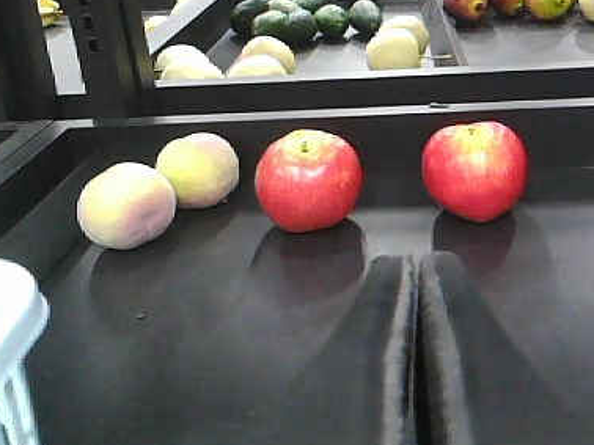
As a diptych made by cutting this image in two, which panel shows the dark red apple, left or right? right
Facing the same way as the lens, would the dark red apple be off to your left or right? right
